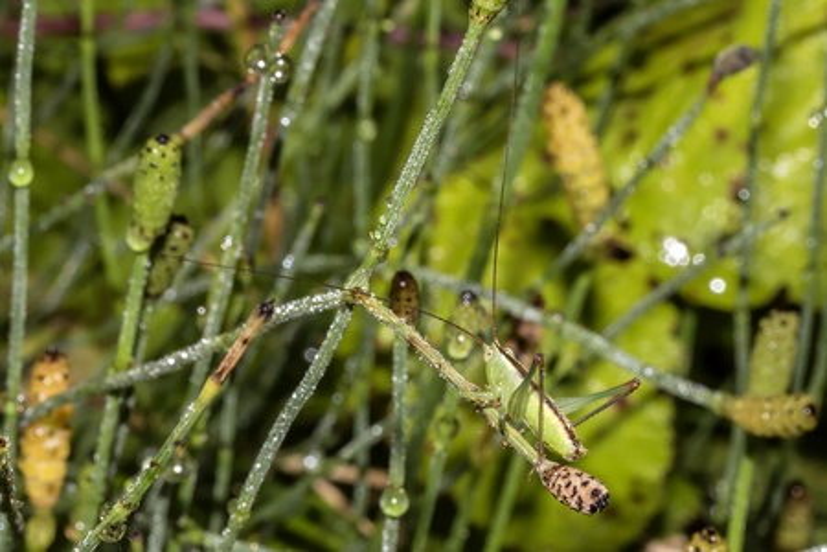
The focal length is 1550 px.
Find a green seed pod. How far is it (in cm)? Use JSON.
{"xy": [155, 192], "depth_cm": 13.1}
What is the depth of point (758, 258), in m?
0.184
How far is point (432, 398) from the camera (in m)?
0.155
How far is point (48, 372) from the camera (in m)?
0.137
